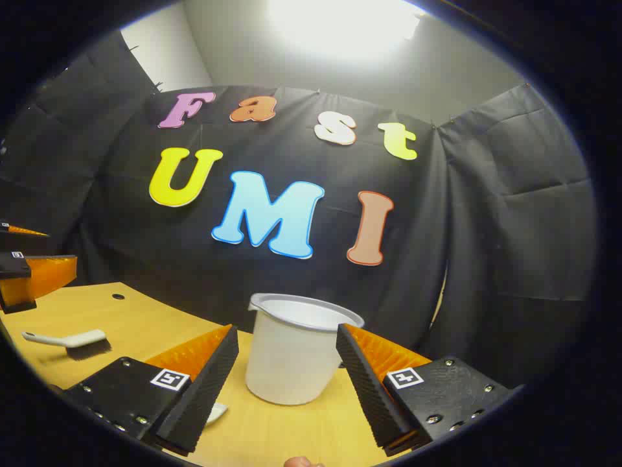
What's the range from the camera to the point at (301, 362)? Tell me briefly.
I'd estimate 25.7 centimetres.
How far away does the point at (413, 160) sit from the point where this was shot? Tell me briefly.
Roughly 83.6 centimetres.
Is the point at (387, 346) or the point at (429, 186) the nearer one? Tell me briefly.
Closer: the point at (387, 346)
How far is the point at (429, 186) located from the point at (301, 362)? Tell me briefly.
Somewhere around 90.5 centimetres.
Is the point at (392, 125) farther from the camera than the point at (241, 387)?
Yes
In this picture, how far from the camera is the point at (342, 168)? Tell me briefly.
80.2 centimetres, roughly.
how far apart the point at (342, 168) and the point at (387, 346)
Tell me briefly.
Estimated: 79.6 centimetres.
